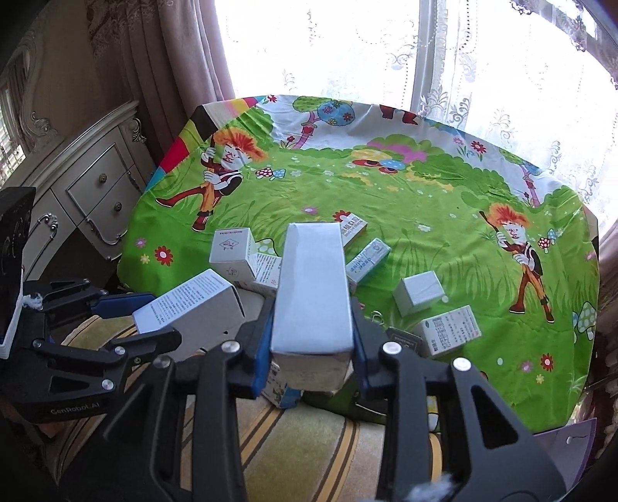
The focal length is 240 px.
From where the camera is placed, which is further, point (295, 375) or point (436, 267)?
point (436, 267)

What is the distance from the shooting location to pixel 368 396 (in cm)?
6.5

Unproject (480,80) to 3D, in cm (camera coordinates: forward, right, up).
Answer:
(39.5, 43.7, 41.7)

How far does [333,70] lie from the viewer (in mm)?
565

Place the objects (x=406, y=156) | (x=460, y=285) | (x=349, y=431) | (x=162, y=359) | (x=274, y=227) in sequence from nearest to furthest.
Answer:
(x=162, y=359), (x=349, y=431), (x=460, y=285), (x=274, y=227), (x=406, y=156)

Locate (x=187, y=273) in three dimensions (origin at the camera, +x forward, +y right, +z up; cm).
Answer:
(30.7, -18.1, -4.8)

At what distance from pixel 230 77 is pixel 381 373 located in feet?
2.63

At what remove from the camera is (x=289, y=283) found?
4.46 inches

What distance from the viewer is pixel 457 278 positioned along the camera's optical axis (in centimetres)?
28.5

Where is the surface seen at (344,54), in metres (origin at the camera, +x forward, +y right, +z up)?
(0.512, 0.088, 0.519)

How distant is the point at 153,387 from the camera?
53mm

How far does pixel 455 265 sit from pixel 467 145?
37.7 centimetres

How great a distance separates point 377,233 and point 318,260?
0.24 metres

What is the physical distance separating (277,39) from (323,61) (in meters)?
0.16

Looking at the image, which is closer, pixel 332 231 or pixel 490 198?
pixel 332 231

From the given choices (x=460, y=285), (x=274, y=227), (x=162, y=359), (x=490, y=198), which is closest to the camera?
(x=162, y=359)

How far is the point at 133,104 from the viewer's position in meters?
0.47

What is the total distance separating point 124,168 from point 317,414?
0.79 meters

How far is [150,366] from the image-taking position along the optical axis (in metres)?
0.06

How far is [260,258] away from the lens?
0.27 metres

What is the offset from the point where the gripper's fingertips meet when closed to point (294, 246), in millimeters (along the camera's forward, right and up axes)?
(1, -11, 33)

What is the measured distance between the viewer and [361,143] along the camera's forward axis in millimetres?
531

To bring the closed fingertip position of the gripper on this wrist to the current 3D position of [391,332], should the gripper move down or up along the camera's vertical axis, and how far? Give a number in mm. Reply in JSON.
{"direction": "down", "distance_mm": 53}

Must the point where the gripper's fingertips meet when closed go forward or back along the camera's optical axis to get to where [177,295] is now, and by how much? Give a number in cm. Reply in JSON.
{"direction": "forward", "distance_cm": 2.9}

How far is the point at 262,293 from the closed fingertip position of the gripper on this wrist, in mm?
141

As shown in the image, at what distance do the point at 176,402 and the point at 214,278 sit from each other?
12.7 centimetres
